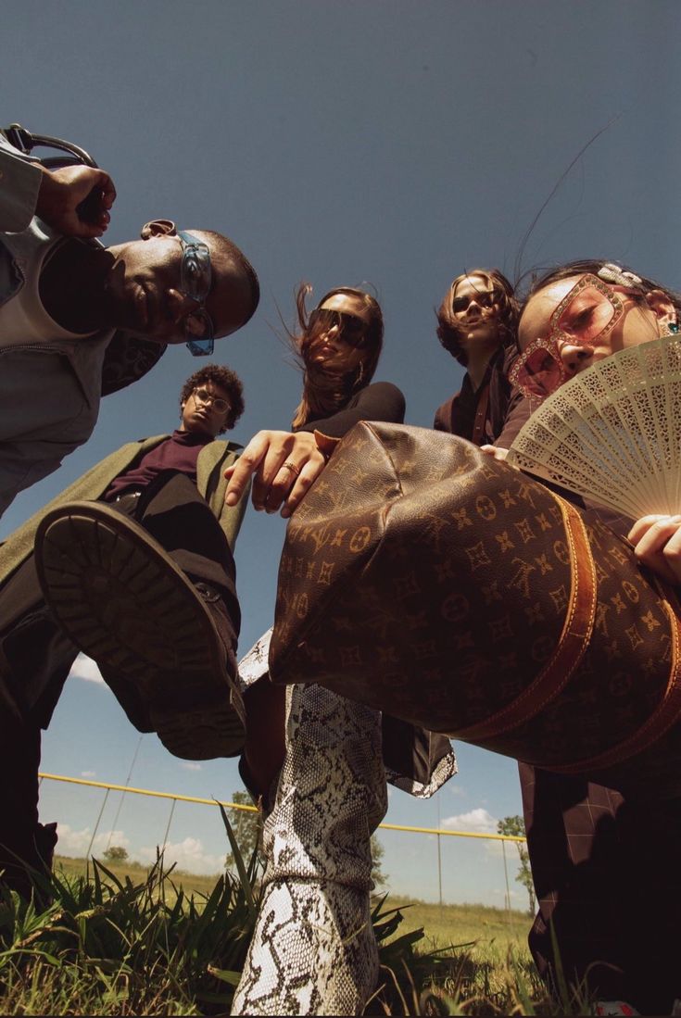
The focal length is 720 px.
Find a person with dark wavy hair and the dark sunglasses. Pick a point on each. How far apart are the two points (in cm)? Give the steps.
Person with dark wavy hair: at (480, 355), depth ≈ 168.6 cm
Dark sunglasses: at (342, 322), depth ≈ 174.1 cm
Difference in the image plane ≈ 33.5 cm
Depth difference = 174.1 - 168.6 = 5.5 cm
Total distance = √(difference in the image plane² + depth difference²) = √(33.5² + 5.5²) = 33.9 cm
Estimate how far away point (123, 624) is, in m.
1.06
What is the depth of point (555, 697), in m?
0.77
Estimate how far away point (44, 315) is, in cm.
148.9
